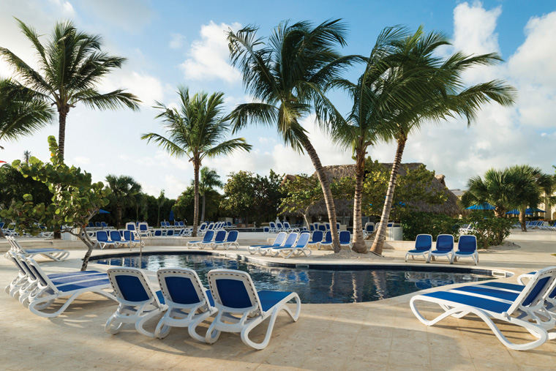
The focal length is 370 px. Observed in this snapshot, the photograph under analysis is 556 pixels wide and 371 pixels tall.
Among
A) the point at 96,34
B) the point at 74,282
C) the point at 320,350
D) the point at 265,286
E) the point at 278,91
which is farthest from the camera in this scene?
the point at 96,34

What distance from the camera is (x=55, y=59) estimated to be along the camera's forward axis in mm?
13953

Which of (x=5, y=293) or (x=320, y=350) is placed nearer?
(x=320, y=350)

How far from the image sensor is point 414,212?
16.1 meters

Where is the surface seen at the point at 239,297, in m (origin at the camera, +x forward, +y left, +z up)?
(3.71, 0.38, -1.11)

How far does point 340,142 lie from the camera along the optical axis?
37.3 ft

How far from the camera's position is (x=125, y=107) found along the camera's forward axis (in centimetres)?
1569

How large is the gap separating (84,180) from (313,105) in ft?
21.8

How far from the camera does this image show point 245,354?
11.1 feet

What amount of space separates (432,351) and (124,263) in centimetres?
1022

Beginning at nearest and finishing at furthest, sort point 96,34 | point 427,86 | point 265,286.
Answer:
point 265,286 < point 427,86 < point 96,34

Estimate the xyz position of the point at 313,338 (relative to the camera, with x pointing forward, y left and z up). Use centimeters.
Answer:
(385, -37, -157)

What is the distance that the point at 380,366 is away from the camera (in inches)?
122

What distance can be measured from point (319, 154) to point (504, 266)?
19.8 feet

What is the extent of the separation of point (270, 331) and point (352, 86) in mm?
9450

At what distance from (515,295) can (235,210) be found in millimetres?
29303

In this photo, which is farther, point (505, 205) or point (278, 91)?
point (505, 205)

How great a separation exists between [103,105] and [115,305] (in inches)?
481

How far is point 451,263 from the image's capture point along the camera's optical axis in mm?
10289

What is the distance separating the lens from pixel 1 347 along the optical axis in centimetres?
355

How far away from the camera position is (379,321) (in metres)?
4.51

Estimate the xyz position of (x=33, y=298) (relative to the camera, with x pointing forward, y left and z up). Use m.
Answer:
(4.78, 3.13, -1.44)

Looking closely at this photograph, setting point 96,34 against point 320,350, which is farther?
point 96,34
